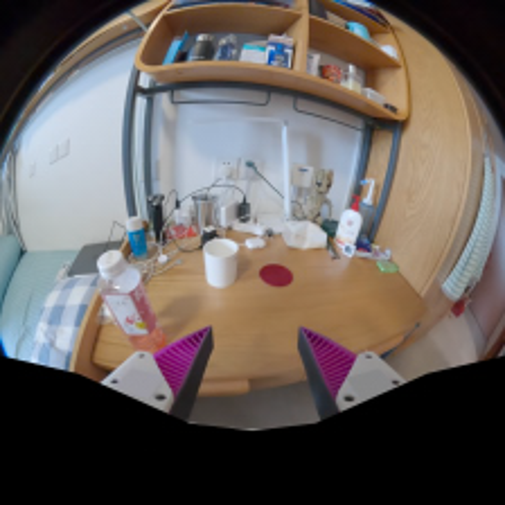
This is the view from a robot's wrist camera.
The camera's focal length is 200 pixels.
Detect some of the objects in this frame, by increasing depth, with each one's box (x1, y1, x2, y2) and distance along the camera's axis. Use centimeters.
- clear plastic drink bottle: [97, 250, 167, 354]; 20.1 cm
- white mug: [203, 239, 239, 289]; 39.6 cm
- blue bottle: [126, 216, 147, 259]; 43.3 cm
- red round coaster: [259, 264, 293, 286]; 49.6 cm
- green object: [376, 259, 399, 273]; 54.5 cm
- beige figurine: [293, 169, 334, 223]; 57.8 cm
- metal cup: [192, 194, 219, 232]; 57.9 cm
- white computer mouse: [246, 237, 266, 248]; 59.6 cm
- white pump bottle: [336, 196, 363, 248]; 60.2 cm
- white tissue pack: [282, 221, 327, 250]; 61.0 cm
- white power adapter: [219, 203, 239, 228]; 62.1 cm
- green object: [320, 219, 338, 239]; 71.3 cm

